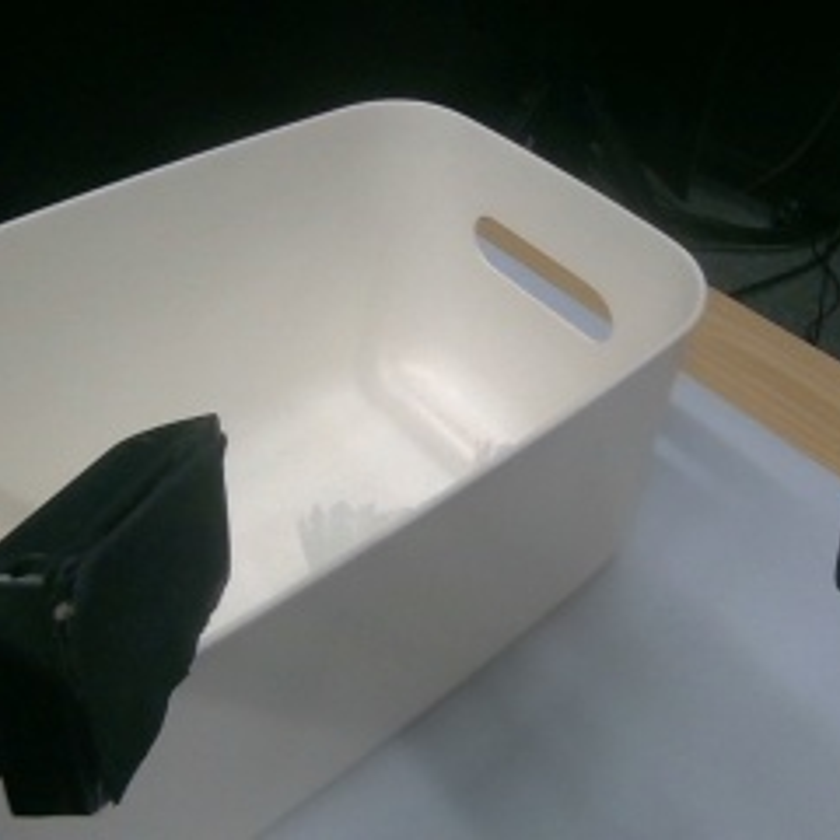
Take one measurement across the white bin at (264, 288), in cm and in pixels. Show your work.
Actual span ≈ 22.5 cm
Opposite edges: (130, 179), (342, 769)
Span in pixels = √((342 − 130)² + (769 − 179)²) = 627 px
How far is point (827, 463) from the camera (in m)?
0.401
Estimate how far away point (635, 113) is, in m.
1.458
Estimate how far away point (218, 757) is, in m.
0.198
